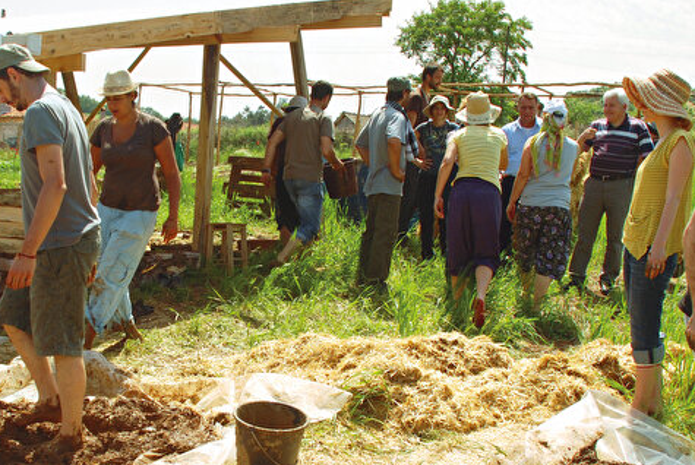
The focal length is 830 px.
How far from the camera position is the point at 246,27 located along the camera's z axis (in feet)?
26.2

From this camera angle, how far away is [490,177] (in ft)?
22.8

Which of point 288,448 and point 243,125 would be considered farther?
point 243,125

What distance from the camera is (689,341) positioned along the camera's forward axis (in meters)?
3.23

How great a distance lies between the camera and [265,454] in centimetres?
360

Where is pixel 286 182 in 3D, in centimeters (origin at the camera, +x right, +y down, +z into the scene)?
(-63, -50, 840)

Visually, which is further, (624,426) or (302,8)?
(302,8)

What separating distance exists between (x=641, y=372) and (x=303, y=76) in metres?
5.66

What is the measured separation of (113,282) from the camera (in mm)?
5641

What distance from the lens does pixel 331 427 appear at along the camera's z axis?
182 inches

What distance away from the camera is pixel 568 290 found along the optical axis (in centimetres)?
821

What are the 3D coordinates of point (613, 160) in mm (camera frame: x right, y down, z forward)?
(2356, -631, 7913)

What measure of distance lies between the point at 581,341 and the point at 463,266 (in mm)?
1096

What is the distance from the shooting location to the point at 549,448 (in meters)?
4.16

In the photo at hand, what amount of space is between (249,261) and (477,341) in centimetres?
326

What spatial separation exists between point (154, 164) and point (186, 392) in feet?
5.54

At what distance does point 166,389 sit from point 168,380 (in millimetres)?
286

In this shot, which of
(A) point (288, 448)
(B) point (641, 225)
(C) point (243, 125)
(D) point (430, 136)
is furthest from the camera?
(C) point (243, 125)

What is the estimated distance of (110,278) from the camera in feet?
18.5

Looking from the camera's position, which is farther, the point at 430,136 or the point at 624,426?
the point at 430,136

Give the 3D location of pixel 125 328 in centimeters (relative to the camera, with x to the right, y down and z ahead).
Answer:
(-169, 72, 613)

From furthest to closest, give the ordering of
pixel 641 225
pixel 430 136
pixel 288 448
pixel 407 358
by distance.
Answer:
pixel 430 136 → pixel 407 358 → pixel 641 225 → pixel 288 448

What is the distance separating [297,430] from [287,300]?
396cm
